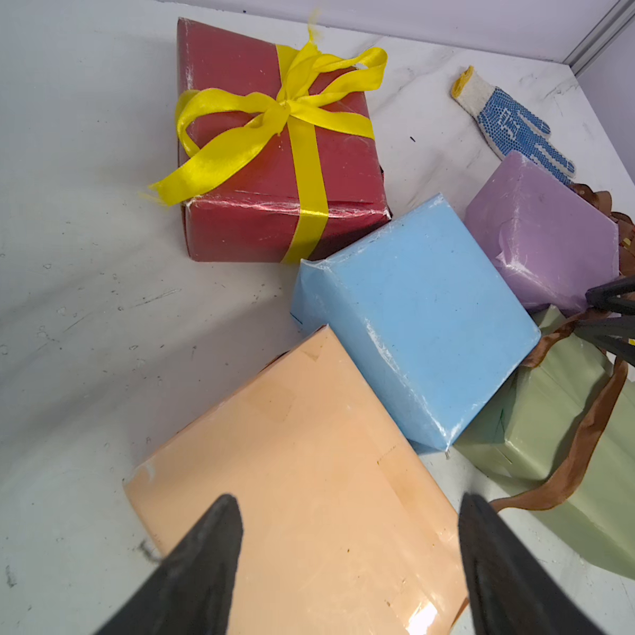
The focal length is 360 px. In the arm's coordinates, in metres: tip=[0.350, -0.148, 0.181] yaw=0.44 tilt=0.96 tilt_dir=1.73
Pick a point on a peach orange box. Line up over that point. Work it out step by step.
Peach orange box: pixel (297, 483)
Going straight down, the gripper lands at: (283, 502)
Offset right in the image ~ 0.006 m
Offset up in the image ~ 0.008 m
Image right, in the arm's axes = (cos(yaw), sin(yaw)) = (cos(0.44), sin(0.44)) = (0.905, 0.426)
Image up, in the arm's axes = (-sin(yaw), cos(yaw)) = (-0.426, 0.905)
Move = offset right * image right + offset up * image up = 0.006 * (0.905, 0.426) + 0.008 * (-0.426, 0.905) = (0.002, 0.010) m
Target = tip + move = (0.350, -0.148) + (0.002, 0.010) = (0.352, -0.138) m
Distance to move = sqrt(0.002**2 + 0.010**2) = 0.010 m
Lined up to begin with (within 0.02 m)? 0.010 < 0.02, so yes
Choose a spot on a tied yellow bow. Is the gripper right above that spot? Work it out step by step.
Tied yellow bow: pixel (279, 110)
Going straight down, the gripper lands at: (283, 502)
Offset right in the image ~ -0.028 m
Offset up in the image ~ 0.211 m
Image right, in the arm's axes = (cos(yaw), sin(yaw)) = (cos(0.44), sin(0.44)) = (0.905, 0.426)
Image up, in the arm's axes = (-sin(yaw), cos(yaw)) = (-0.426, 0.905)
Move = offset right * image right + offset up * image up = -0.028 * (0.905, 0.426) + 0.211 * (-0.426, 0.905) = (-0.115, 0.179) m
Target = tip + move = (0.350, -0.148) + (-0.115, 0.179) = (0.235, 0.031) m
Distance to move = sqrt((-0.115)**2 + 0.179**2) = 0.213 m
Lined up (within 0.02 m)? 0.213 >= 0.02, so no
